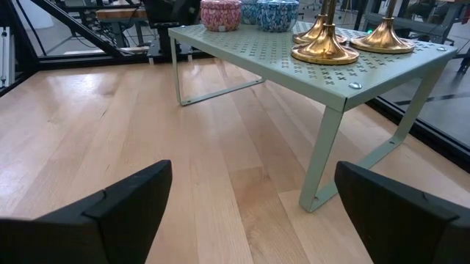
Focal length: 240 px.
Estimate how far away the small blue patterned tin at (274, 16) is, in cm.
35.4
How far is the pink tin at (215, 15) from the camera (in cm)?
36.3
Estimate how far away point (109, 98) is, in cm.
48.1
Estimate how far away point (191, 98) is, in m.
0.48
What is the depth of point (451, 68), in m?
3.02
